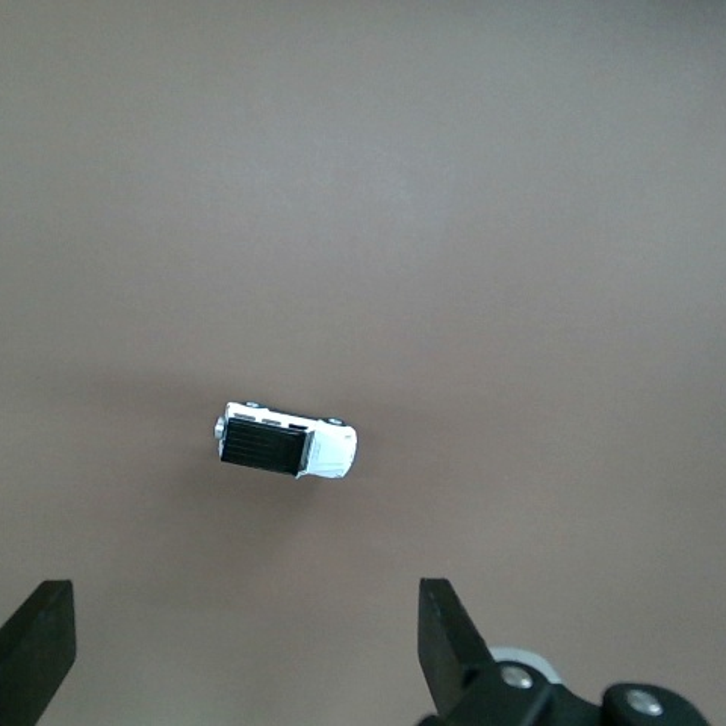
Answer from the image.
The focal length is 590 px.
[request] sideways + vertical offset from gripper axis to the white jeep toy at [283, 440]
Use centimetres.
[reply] 0.9 centimeters to the right, 3.2 centimeters down
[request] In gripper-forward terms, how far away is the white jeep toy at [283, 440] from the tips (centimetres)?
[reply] 35.6 centimeters
